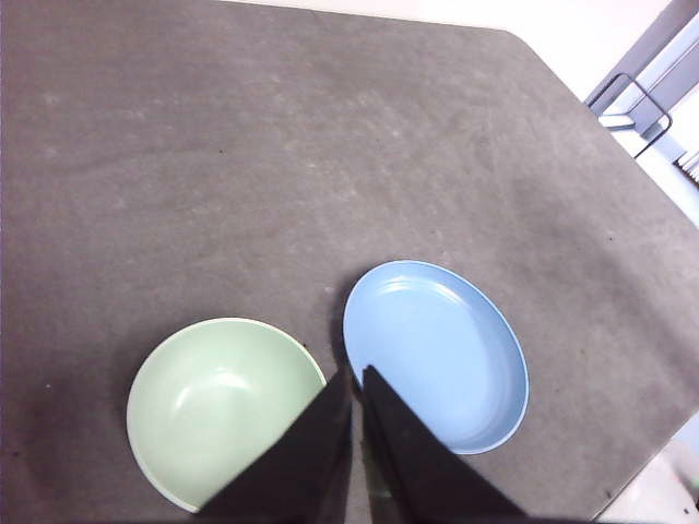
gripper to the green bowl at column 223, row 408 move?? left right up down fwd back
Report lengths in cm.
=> 10.6 to the left, then 17.2 down, then 21.9 forward
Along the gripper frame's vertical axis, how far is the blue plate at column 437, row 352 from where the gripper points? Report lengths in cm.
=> 18.7 down
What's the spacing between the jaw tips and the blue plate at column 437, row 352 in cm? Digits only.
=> 38.7
